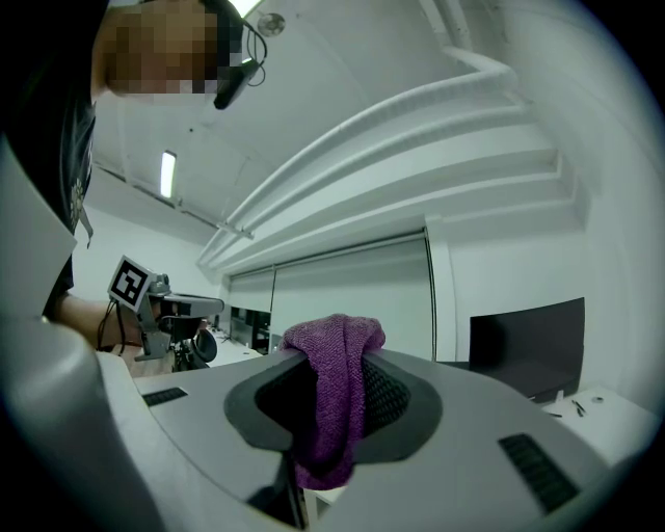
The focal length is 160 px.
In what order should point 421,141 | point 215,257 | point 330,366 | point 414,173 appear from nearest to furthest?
point 330,366 → point 421,141 → point 414,173 → point 215,257

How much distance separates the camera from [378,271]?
1159 mm

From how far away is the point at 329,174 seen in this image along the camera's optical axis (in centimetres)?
87.5

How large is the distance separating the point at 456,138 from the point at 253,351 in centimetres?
244.4

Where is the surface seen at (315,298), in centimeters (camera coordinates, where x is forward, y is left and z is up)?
(145.1, 19.5, -31.9)

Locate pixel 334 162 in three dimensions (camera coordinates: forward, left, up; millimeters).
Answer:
(1469, 22, 1065)

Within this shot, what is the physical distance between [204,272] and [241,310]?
1.662 meters

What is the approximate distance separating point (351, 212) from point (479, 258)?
2.984ft

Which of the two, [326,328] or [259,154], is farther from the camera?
[259,154]

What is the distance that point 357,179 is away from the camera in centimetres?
109.2

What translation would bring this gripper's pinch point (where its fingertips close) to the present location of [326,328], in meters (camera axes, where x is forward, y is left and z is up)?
(-0.008, -0.001, 0.011)

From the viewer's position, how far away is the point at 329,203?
119.8 cm

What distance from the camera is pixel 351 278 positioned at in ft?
4.196

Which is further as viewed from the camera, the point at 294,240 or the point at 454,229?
the point at 294,240

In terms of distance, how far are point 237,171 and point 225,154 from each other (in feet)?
1.196

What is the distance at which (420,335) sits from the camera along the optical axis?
875mm

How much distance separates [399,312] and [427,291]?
230 millimetres

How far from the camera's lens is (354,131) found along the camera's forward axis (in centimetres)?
60.5

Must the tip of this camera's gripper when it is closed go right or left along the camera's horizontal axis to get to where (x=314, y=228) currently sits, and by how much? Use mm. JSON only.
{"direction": "left", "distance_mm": 196}

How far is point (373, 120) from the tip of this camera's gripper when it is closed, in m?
0.842

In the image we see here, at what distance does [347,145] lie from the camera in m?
1.421

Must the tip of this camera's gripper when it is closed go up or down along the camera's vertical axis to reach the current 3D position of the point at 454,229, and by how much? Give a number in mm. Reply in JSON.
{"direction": "up", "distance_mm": 253}

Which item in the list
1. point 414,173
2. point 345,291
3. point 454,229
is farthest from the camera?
point 345,291

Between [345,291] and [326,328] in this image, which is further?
[345,291]

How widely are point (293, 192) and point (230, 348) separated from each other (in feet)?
5.352

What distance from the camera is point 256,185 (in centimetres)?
245.2

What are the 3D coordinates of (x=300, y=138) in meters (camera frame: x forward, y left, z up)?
(1.715, 0.464, 1.658)
